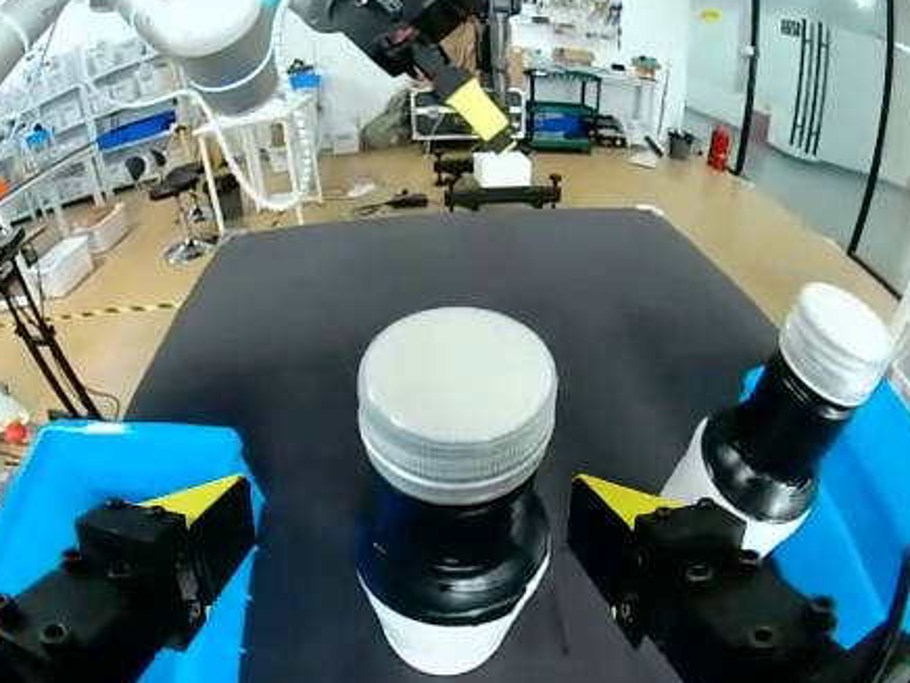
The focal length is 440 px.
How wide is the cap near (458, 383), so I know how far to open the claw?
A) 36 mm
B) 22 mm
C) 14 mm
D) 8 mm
A) 36 mm
